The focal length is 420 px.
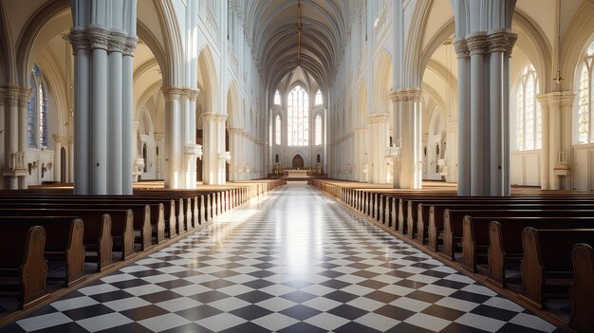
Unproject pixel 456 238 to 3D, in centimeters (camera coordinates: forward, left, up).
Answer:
(714, -272, -123)

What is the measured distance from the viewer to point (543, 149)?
64.2ft

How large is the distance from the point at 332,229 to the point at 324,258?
3.74 meters

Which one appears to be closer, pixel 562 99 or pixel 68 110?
pixel 562 99

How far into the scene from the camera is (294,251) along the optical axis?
302 inches

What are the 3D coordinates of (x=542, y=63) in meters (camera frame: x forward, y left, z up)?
(19.09, -11.17, 4.71)

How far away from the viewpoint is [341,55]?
1639 inches

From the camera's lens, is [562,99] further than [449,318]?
Yes

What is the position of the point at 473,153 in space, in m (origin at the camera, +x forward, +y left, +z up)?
(11.28, -4.74, 0.36)

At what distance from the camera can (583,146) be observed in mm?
18047

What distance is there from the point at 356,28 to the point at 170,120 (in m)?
19.1

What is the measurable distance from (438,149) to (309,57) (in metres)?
28.4

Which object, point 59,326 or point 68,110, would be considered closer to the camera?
point 59,326

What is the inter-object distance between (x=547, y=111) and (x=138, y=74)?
23.7 meters

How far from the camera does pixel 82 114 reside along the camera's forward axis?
10.9m

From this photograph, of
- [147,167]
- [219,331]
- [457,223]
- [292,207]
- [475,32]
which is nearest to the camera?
[219,331]

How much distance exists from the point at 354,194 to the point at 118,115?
29.7 ft

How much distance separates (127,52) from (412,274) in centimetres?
979

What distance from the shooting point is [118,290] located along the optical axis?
513 centimetres

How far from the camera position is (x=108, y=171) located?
1127 cm

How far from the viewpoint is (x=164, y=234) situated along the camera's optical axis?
910 cm

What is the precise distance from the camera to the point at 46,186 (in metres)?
20.5

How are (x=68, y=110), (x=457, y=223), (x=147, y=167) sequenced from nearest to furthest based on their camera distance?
1. (x=457, y=223)
2. (x=68, y=110)
3. (x=147, y=167)
